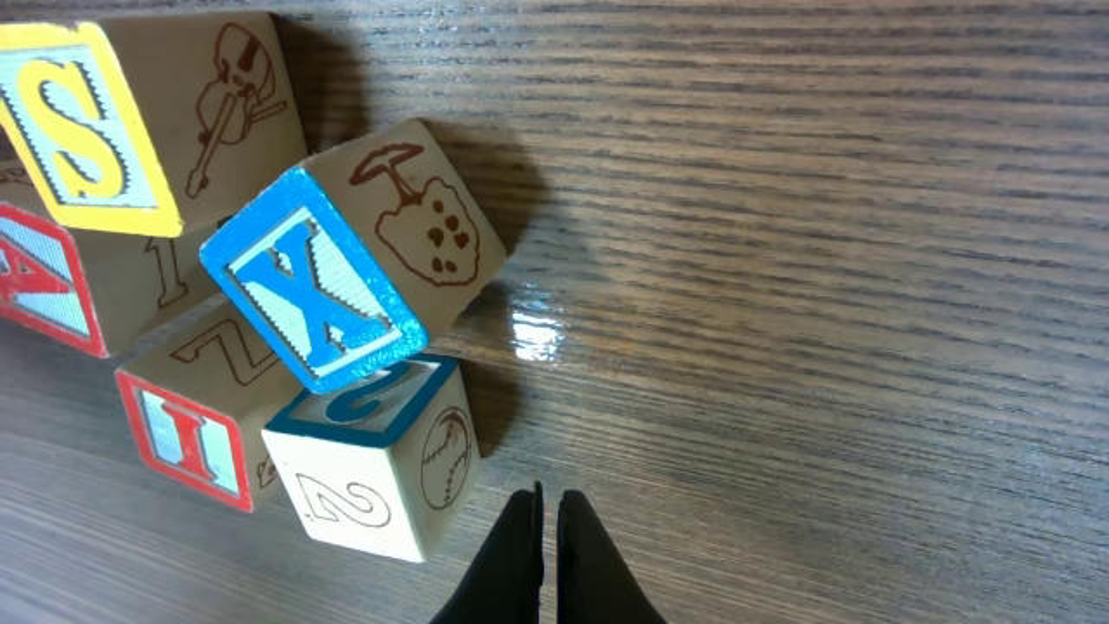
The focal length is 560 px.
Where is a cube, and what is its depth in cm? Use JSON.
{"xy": [371, 444], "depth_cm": 9.9}
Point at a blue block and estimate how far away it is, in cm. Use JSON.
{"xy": [286, 259], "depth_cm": 8.1}
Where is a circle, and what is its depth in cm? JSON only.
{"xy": [447, 444], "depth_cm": 11.6}
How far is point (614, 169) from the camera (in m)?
0.09
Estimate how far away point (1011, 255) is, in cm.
7.9
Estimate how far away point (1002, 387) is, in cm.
8.8
